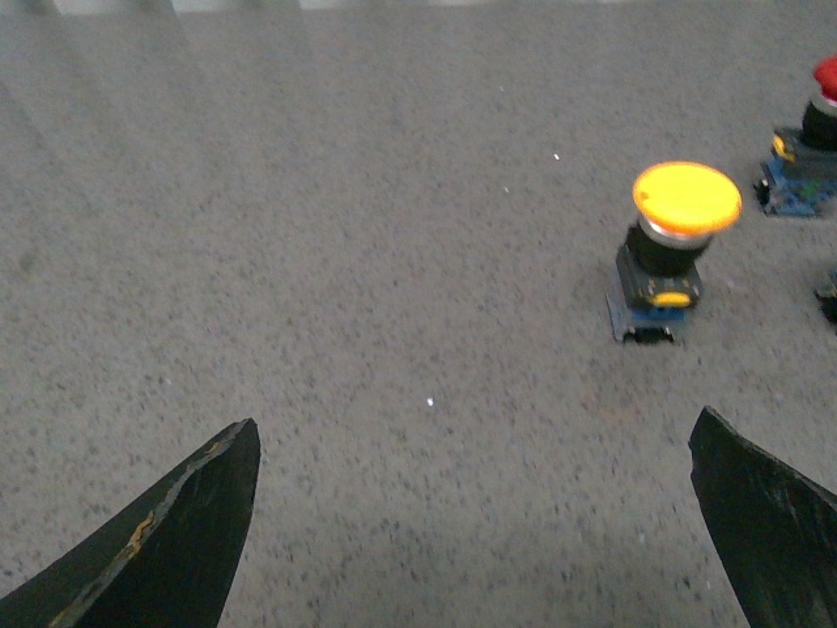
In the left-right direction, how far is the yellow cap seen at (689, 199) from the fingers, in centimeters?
9.6 cm right

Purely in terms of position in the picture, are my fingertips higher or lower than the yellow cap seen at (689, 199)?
lower

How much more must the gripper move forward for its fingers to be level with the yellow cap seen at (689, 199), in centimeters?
11.9 cm

